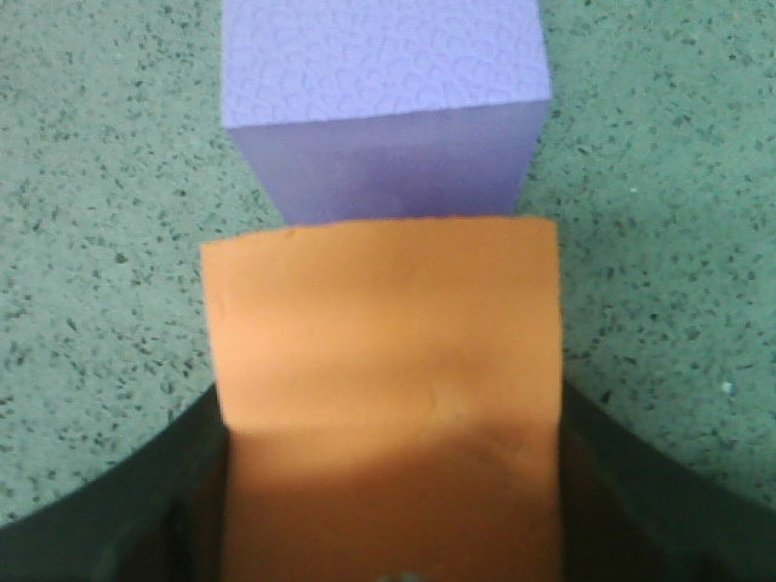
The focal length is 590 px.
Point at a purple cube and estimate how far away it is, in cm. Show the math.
Position in the image: (370, 108)
Edge pixels: (222, 112), (546, 112)
Apparent size = 546 - 222 = 324 px
Actual size ~ 6.0 cm
Distance = focal length * actual size / apparent size = 590 * 6.0 / 324 = 10.9 cm
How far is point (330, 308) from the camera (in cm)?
8.9
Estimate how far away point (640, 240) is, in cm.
15.8
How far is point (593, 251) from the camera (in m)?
0.158
